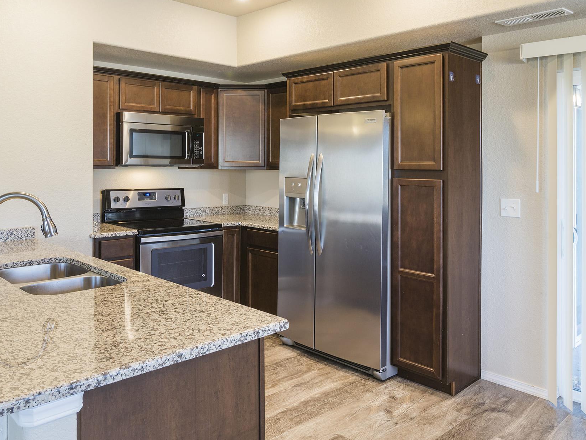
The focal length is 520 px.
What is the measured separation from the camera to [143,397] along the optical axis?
1.28m

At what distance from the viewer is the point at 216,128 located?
176 inches

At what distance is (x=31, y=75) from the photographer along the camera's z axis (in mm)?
3065

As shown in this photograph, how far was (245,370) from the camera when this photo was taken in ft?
5.01

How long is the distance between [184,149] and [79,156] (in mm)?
1058

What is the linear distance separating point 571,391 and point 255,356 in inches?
89.5

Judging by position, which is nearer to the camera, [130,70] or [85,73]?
[85,73]

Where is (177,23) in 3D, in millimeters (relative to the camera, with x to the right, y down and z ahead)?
(-874, -1479, 3818)

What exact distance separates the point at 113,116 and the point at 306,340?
7.25ft

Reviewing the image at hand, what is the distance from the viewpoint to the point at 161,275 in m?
3.82

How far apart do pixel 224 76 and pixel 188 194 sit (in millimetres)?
1154

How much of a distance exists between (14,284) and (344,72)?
2431 millimetres

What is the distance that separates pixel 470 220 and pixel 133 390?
8.47ft

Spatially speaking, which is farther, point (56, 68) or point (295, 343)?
point (295, 343)

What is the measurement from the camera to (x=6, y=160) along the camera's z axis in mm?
2987

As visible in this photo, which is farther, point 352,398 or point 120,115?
point 120,115

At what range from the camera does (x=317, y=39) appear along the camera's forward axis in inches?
144

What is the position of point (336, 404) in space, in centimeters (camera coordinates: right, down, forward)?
(24, 105, 301)

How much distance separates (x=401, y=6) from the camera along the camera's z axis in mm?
3188

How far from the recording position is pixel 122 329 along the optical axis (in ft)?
4.58

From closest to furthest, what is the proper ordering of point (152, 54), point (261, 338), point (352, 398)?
1. point (261, 338)
2. point (352, 398)
3. point (152, 54)

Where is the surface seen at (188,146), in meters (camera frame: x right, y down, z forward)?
(-0.87, -0.61, 4.24)

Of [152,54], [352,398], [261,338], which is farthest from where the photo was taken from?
[152,54]
